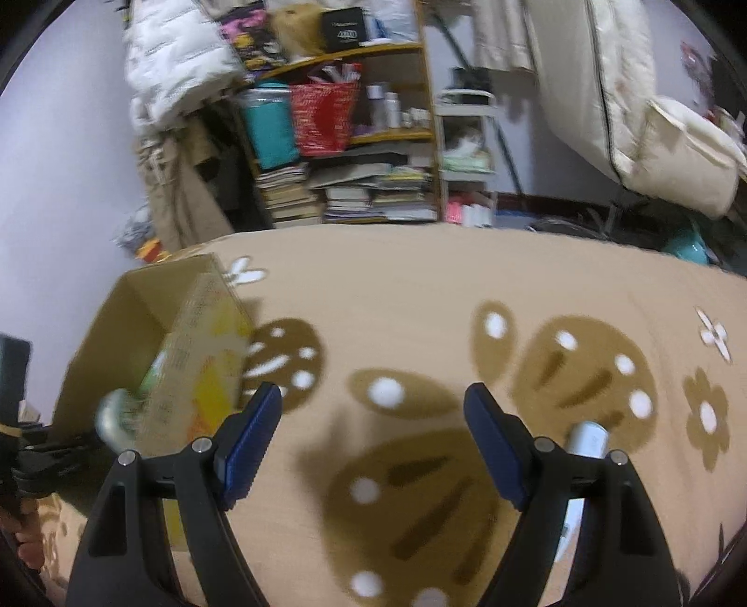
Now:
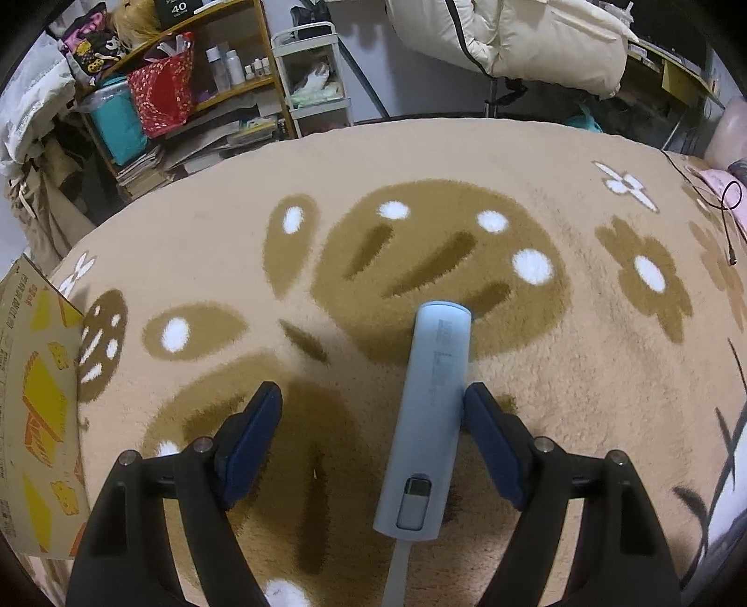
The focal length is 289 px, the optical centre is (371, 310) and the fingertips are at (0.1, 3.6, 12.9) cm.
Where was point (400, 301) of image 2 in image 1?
[564, 414]
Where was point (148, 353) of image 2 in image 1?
[352, 399]
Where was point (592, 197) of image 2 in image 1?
[688, 347]
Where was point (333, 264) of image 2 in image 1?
[527, 376]
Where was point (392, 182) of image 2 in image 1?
[566, 313]
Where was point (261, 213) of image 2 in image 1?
[463, 306]
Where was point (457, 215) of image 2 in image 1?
[604, 354]
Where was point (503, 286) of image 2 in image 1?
[620, 415]
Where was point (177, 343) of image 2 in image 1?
[387, 400]
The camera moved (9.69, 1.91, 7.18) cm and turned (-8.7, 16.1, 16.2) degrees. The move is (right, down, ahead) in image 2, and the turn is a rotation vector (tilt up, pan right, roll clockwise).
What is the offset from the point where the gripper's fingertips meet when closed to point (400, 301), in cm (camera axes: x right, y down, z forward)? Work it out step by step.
In image 1: (564, 414)
Lens distortion: too large to triangulate
Depth by eye ≈ 16.4 cm
Right of the camera = (x − centre x) × depth ÷ focal length = (400 − 371) × 16.4 ÷ 289 = 1.6 cm
Down from the camera = (y − centre y) × depth ÷ focal length = (301 − 310) × 16.4 ÷ 289 = -0.5 cm
Offset = (right, down, depth) − fingertips = (1.6, -0.5, 16.4) − (0.1, 3.6, 12.9) = (1.5, -4.1, 3.5) cm
Would closing now pinch that exact spot? no
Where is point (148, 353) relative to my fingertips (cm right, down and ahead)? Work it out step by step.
In image 1: (352, 399)
Lens distortion: too large to triangulate
Depth by eye ≈ 16.1 cm
Right of the camera ≈ -16.1 cm
Down from the camera ≈ 3.1 cm
Offset = (right, down, depth) − fingertips = (-16.1, 3.1, 16.1) − (0.1, 3.6, 12.9) = (-16.2, -0.5, 3.2) cm
Would closing now pinch that exact spot? no
